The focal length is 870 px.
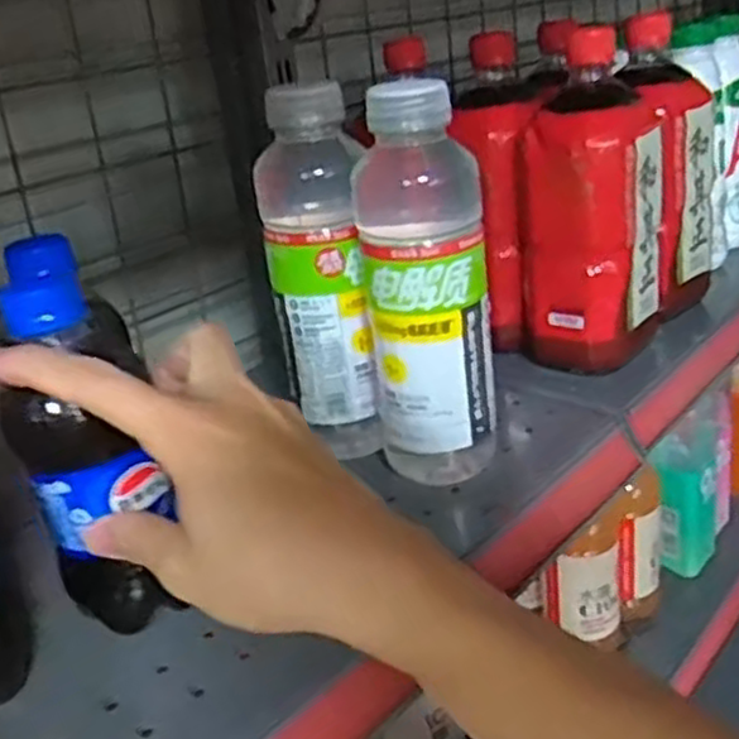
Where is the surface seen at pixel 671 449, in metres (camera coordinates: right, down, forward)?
(0.263, 0.069, 0.745)

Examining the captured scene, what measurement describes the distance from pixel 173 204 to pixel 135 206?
0.093 feet

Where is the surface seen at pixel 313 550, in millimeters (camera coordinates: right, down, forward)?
(-19, 63, 305)

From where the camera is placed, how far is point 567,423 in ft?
1.77

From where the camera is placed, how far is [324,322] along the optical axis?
18.69 inches

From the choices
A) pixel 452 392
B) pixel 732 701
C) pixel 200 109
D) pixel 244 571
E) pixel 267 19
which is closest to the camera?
pixel 244 571

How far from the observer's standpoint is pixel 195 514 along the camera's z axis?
31.2cm

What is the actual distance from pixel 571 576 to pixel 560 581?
0.040 ft

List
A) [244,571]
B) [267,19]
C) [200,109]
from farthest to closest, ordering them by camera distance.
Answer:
[200,109] → [267,19] → [244,571]

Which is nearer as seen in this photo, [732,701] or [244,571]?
[244,571]

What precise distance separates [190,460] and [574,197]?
12.45 inches

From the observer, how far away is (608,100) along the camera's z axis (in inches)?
20.93

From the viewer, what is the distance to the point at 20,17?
0.50 meters

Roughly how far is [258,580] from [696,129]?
46.7cm

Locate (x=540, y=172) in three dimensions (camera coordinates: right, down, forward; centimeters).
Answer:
(10.6, -12.2, 53.4)

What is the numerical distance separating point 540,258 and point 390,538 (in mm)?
300

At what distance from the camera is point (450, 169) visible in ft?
1.42

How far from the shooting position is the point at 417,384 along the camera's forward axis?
1.466 ft

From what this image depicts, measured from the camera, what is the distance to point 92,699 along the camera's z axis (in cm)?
36.5

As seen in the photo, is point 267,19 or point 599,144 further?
point 267,19

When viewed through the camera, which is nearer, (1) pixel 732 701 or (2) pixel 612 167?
(2) pixel 612 167

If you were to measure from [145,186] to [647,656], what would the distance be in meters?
0.57

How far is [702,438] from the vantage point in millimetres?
756
